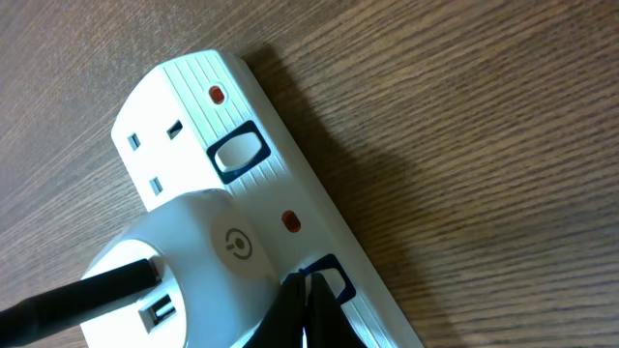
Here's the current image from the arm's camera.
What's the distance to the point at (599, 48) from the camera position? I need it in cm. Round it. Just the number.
8
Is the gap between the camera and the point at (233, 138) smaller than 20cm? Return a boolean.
true
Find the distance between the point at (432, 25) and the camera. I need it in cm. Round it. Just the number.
10
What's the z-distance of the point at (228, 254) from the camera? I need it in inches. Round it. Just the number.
4
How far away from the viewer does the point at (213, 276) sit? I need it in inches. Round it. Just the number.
3
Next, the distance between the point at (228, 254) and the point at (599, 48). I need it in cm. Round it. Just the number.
11
